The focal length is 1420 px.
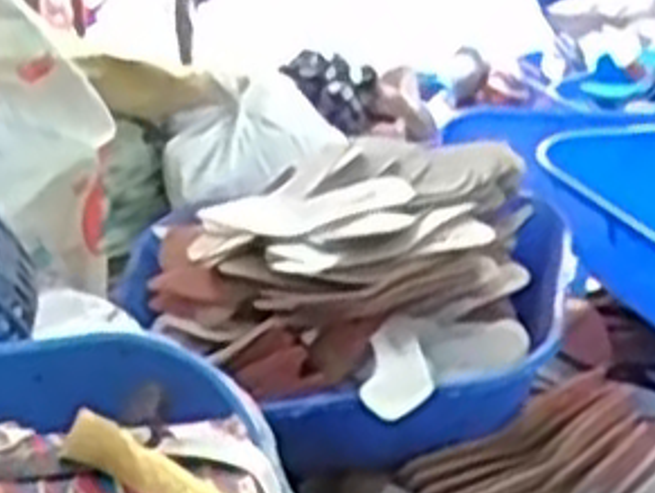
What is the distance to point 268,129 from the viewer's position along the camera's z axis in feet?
7.92

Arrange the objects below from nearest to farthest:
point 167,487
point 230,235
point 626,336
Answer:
1. point 167,487
2. point 230,235
3. point 626,336

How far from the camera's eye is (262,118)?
7.960 feet

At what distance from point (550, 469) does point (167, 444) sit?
100.9cm

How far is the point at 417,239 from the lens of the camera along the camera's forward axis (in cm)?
181.0

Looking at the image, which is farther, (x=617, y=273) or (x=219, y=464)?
(x=617, y=273)

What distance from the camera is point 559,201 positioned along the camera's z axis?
204.8 cm

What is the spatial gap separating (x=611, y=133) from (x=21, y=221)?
1161 millimetres

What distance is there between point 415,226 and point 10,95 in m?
0.53

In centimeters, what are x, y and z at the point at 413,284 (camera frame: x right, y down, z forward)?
(10.6, 4.8, 178.9)

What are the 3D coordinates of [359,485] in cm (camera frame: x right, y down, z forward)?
(3.9, 29.9, 178.1)

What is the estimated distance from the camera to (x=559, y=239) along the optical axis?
6.530 feet

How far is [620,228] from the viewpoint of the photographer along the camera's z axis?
2062 millimetres

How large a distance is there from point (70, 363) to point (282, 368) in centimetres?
60.4

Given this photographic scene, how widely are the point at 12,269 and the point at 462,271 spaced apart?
0.73 meters

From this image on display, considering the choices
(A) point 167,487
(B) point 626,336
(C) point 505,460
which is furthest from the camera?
(B) point 626,336

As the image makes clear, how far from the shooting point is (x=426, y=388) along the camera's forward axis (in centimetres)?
168.4

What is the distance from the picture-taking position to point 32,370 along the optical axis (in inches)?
44.81

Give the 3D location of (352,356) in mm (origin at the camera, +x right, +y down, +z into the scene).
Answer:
(30, 135, 1740)

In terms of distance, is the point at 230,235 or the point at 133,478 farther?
the point at 230,235

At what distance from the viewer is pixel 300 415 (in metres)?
1.72

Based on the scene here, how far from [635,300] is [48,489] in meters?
1.44

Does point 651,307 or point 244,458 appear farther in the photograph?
point 651,307
